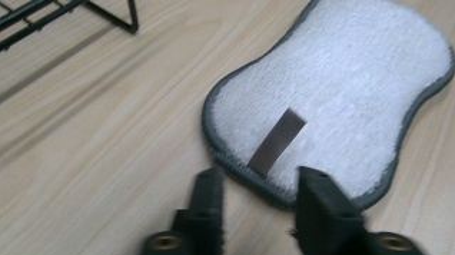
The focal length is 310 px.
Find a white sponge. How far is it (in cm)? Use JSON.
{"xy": [361, 62], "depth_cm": 17.0}
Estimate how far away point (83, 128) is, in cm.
15.8
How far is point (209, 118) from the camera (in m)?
0.155
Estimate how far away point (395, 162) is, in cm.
14.6
